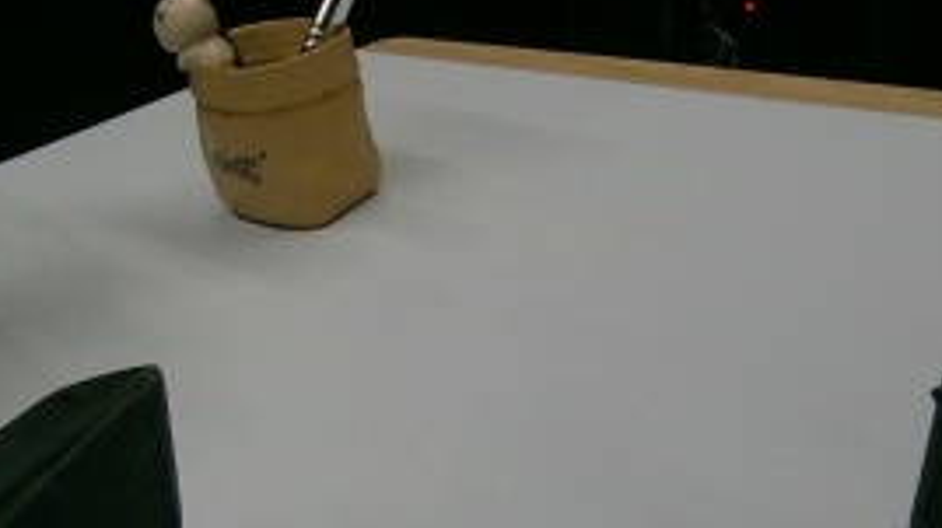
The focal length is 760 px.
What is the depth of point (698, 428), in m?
0.219
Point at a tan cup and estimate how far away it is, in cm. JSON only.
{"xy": [292, 162], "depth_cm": 33.7}
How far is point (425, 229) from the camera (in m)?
0.341
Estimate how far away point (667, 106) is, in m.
0.416
